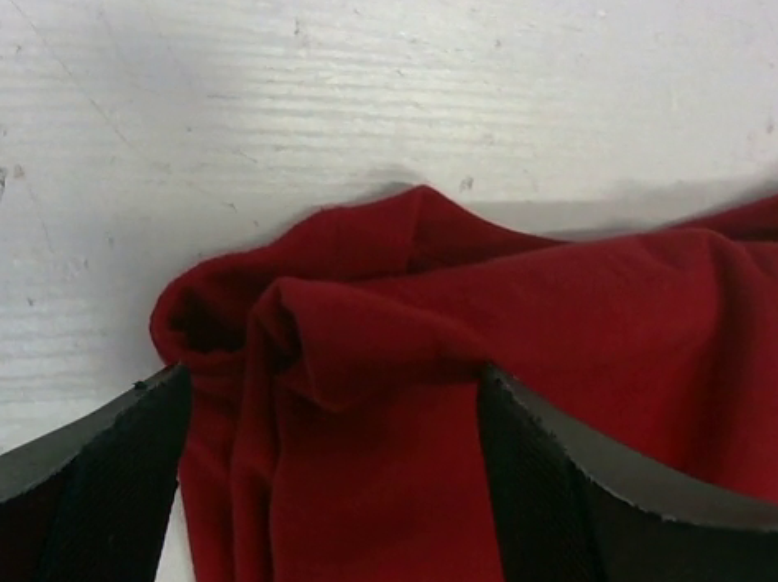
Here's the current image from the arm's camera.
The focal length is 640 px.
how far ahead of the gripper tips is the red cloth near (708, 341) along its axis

0.025 m

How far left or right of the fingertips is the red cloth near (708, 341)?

0.101 m right

